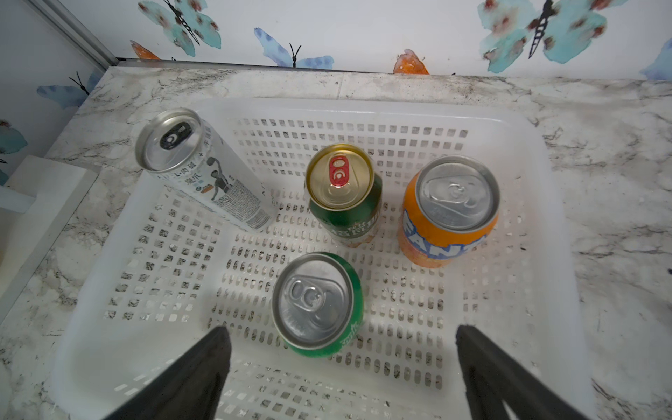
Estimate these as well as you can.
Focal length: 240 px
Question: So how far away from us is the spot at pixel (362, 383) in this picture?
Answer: 0.221 metres

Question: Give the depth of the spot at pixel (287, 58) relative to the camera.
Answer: 0.409 metres

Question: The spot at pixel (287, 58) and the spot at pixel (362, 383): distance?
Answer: 0.452 metres

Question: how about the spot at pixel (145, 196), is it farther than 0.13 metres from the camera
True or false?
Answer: True

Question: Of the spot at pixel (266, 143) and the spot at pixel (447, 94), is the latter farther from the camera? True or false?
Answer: True

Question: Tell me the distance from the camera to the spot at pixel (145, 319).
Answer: 0.207 metres

